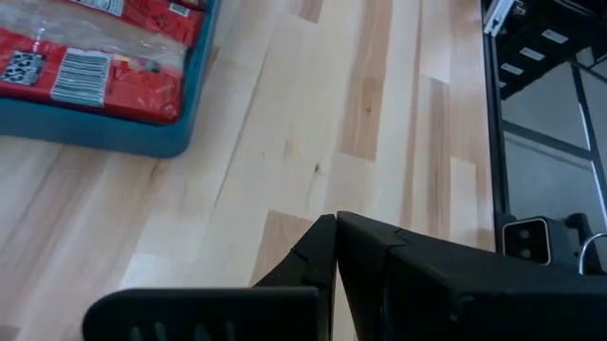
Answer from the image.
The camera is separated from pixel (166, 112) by 202 mm.
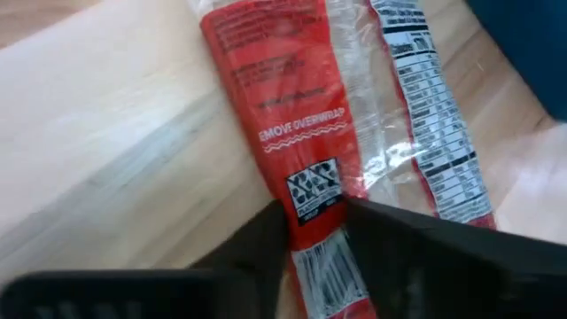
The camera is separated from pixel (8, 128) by 74 mm.
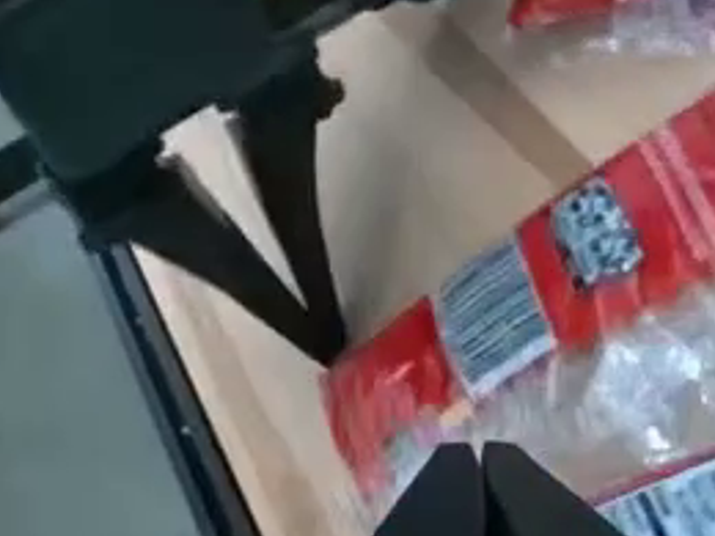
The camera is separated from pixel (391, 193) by 277 mm.
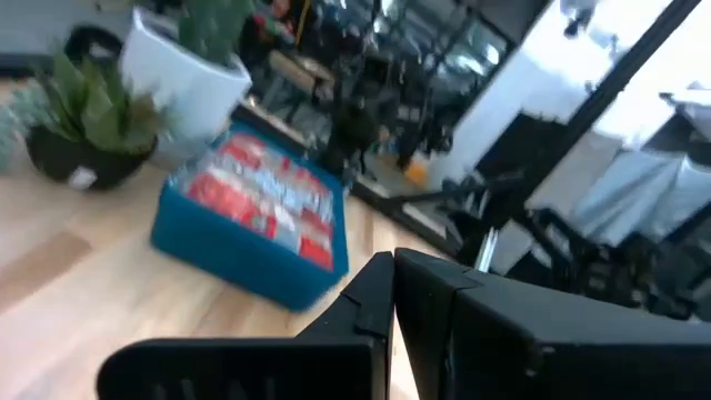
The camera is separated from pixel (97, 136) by 290 mm.
